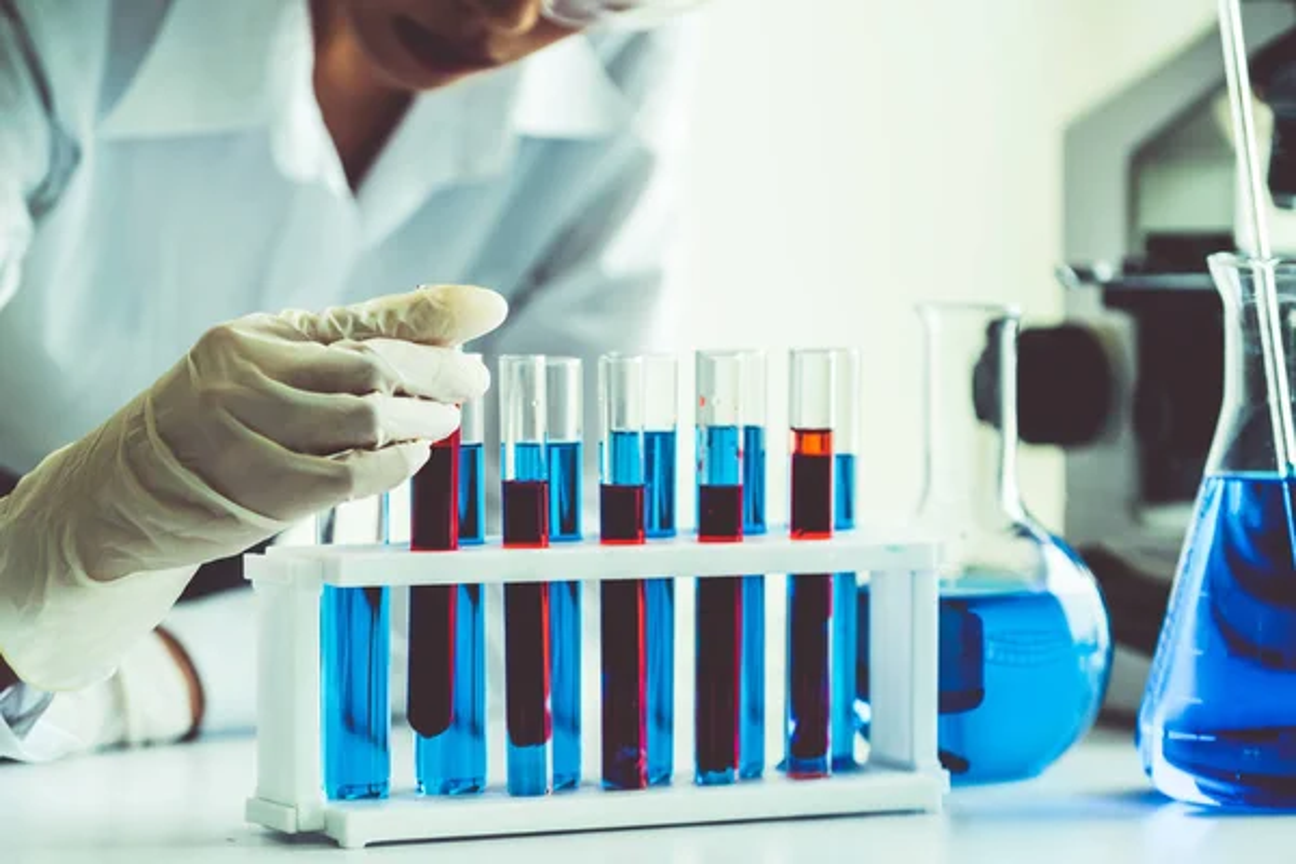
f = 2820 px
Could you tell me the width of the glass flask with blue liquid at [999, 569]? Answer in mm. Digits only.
79
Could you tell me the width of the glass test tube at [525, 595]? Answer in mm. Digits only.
14
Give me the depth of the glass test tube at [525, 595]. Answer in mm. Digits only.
928
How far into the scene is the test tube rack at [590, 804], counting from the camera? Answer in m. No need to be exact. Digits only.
0.93
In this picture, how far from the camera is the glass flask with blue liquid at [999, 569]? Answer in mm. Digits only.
1028
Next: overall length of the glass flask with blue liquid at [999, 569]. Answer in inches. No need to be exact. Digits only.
7
